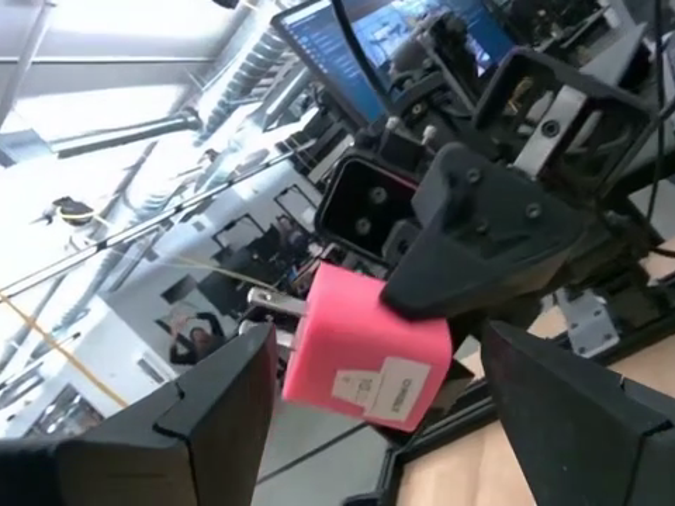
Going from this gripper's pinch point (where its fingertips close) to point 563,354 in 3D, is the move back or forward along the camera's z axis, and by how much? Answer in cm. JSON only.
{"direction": "back", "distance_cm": 2.5}

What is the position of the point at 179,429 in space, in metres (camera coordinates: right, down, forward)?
(-0.021, 0.023, 0.060)

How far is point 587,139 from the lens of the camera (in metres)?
0.166

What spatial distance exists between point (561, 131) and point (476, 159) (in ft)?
0.103

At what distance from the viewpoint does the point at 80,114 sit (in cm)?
405.5

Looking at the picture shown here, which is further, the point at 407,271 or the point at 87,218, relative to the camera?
the point at 87,218

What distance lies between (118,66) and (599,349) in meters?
4.569

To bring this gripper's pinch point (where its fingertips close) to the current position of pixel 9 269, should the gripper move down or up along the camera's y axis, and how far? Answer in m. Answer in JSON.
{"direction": "down", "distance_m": 0.128}

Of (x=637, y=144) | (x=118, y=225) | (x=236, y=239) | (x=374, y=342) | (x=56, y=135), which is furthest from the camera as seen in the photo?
(x=236, y=239)

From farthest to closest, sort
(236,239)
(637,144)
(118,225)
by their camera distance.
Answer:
(236,239), (118,225), (637,144)

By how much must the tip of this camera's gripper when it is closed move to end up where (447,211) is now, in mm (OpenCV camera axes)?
(28, -34, 46)

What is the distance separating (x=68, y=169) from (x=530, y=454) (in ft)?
14.857

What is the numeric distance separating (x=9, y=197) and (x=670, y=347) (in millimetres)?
4293

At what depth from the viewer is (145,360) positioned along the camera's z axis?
566.6 cm

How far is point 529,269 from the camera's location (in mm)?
147

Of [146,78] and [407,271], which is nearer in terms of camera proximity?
[407,271]

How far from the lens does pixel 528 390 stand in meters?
0.085

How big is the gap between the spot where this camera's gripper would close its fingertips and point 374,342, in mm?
2

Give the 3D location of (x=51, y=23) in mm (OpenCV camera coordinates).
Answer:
(-2013, -1617, 3181)

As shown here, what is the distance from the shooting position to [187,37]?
436.5cm

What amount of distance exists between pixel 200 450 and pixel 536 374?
58 millimetres

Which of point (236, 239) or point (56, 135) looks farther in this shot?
point (236, 239)

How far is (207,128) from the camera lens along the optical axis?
5.070 m

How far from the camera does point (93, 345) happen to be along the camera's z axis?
5595mm

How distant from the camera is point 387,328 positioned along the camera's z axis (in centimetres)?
11.4

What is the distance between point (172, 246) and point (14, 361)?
2348 mm

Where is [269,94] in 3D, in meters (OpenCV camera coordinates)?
(-0.794, -1.840, 5.315)
